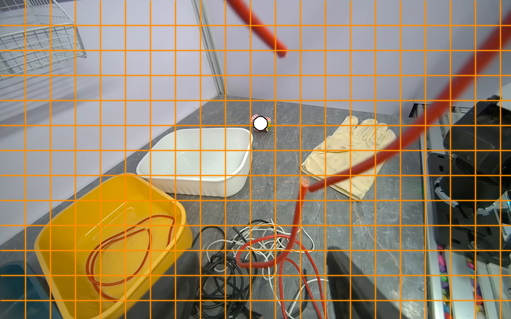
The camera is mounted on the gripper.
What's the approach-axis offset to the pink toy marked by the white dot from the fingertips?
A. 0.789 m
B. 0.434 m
B
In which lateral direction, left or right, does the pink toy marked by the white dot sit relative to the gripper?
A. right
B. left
A
